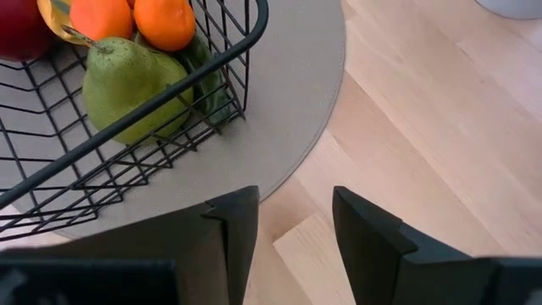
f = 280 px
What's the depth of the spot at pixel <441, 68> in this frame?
9.6 inches
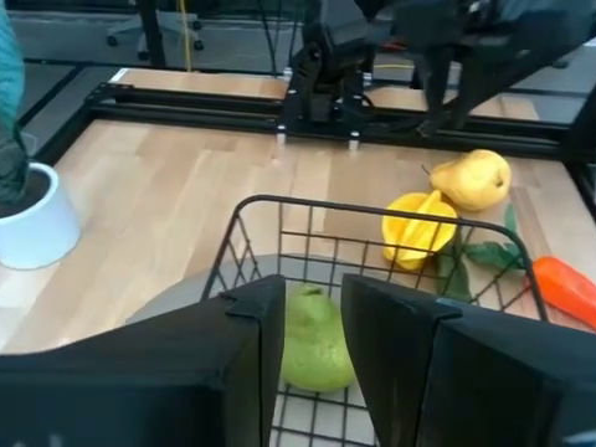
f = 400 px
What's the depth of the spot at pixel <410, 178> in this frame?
21.8 inches
